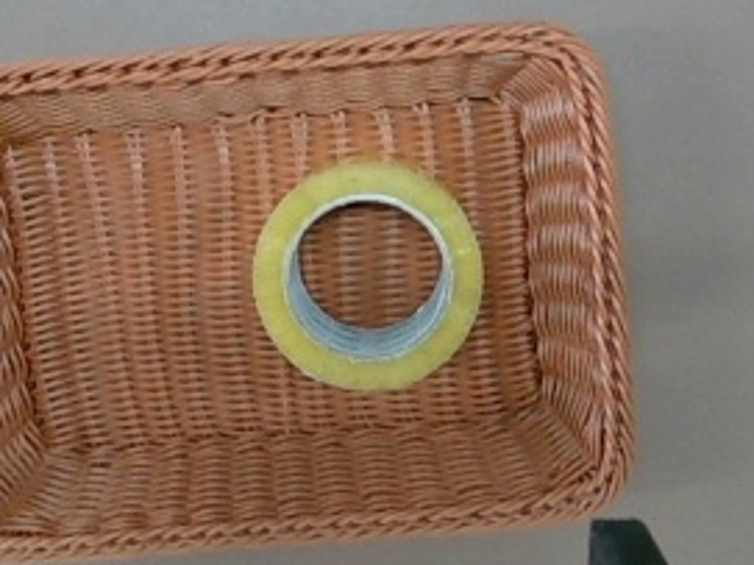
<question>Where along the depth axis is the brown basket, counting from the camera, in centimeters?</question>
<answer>It's about 58.0 cm away.</answer>
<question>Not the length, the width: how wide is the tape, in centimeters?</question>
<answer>About 10.9 cm.</answer>
